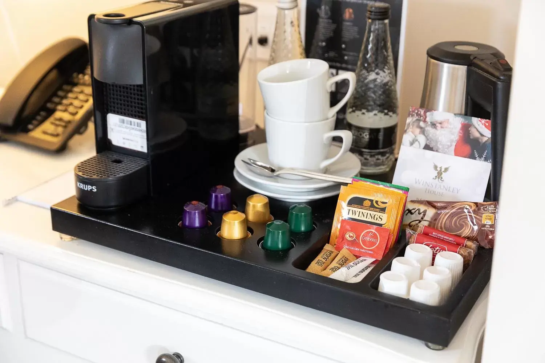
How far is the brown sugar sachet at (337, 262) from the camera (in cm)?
69.6
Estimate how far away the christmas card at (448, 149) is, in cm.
77.3
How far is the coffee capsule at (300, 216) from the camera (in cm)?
74.3
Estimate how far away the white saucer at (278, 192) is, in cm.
83.3
